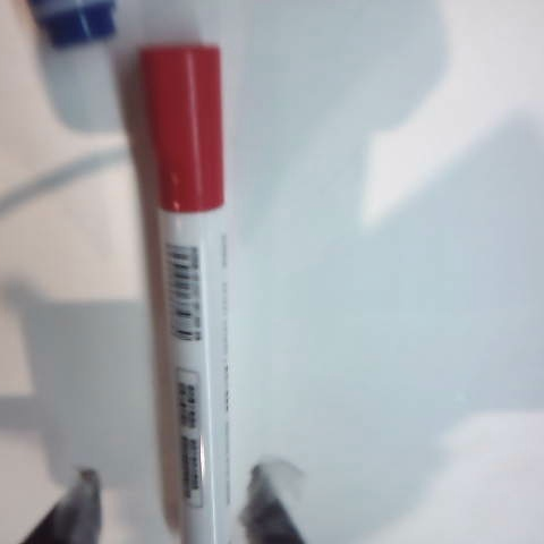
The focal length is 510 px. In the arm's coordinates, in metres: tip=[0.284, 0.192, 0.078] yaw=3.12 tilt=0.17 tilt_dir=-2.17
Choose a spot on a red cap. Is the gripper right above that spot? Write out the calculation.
Red cap: pixel (180, 74)
Spot straight below the gripper: (177, 367)
Gap right in the image: about 0.003 m
Gap up in the image: about 0.067 m
Image right, in the arm's axes = (cos(yaw), sin(yaw)) = (cos(3.12), sin(3.12)) = (-1.000, 0.022)
Image up, in the arm's axes = (-sin(yaw), cos(yaw)) = (-0.022, -1.000)
Move = gap right * image right + gap up * image up = 0.003 * (-1.000, 0.022) + 0.067 * (-0.022, -1.000) = (-0.004, -0.067) m
Goal = tip + move = (0.284, 0.192) + (-0.004, -0.067) = (0.280, 0.125) m
Length of the move = sqrt((-0.004)^2 + (-0.067)^2) = 0.067 m
Lined up (within 0.02 m)? 0.067 >= 0.02, so no
